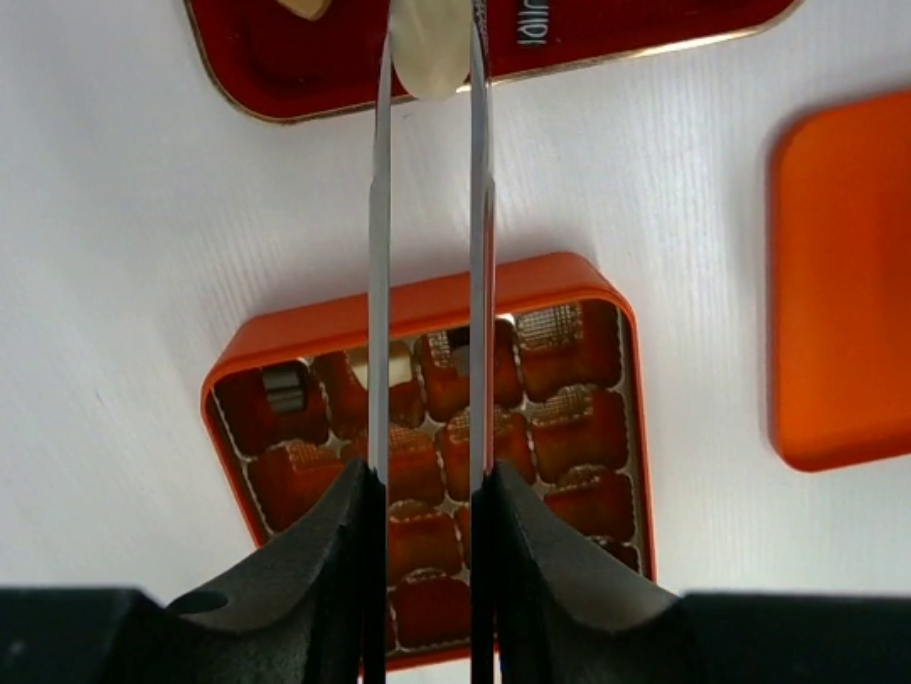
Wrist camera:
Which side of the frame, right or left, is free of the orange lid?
Left
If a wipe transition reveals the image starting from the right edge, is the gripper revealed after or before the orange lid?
After
